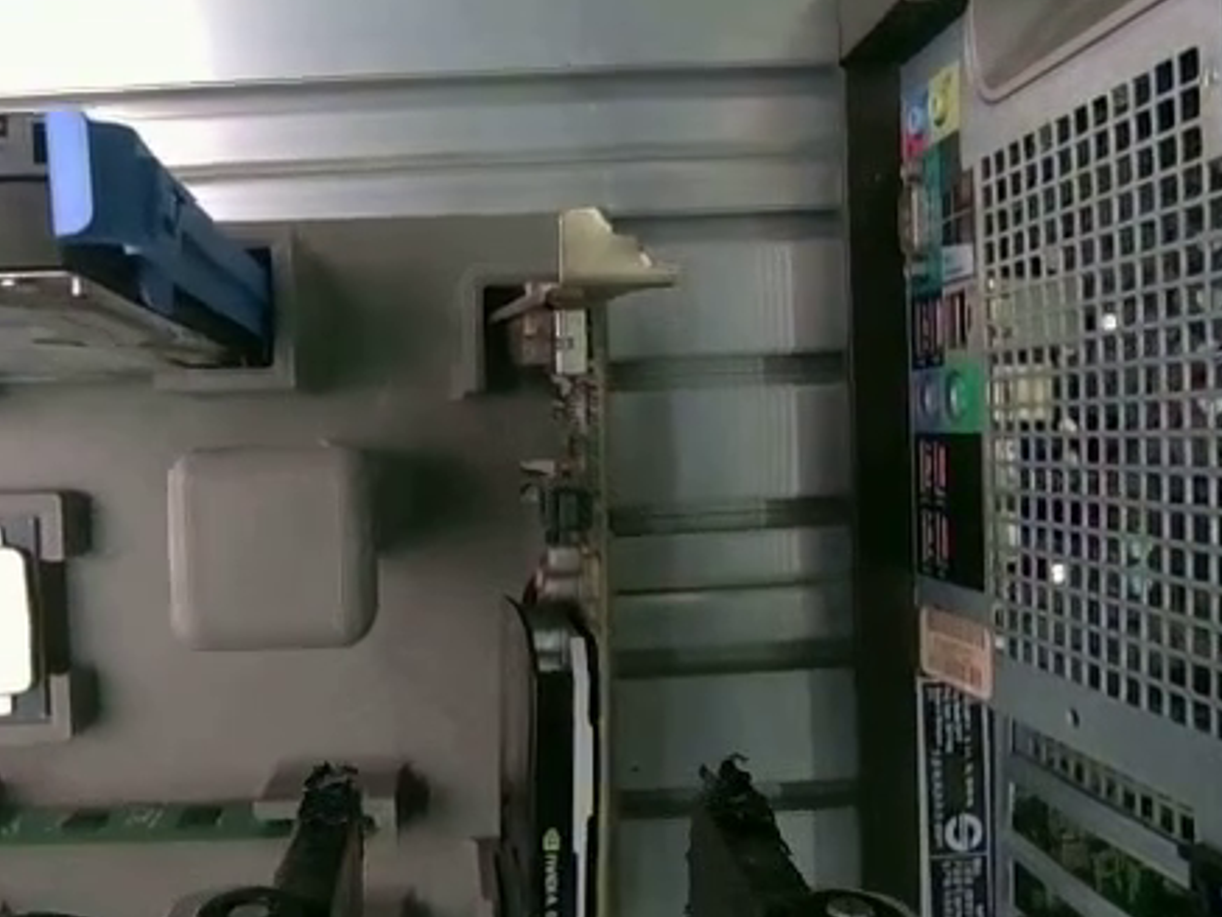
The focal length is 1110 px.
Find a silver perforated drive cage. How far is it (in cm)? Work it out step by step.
Pixel: (1117, 225)
Endpoints: (1118, 83), (1127, 706)
Size in pixels = √((1127 − 1118)² + (706 − 83)²) = 623 px
True size ≈ 11.1 cm
Depth = focal length × true size ÷ size in pixels = 1110 × 11.1 ÷ 623 = 19.8 cm
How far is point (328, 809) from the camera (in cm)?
14.3
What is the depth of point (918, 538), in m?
0.282
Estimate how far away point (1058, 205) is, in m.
0.211
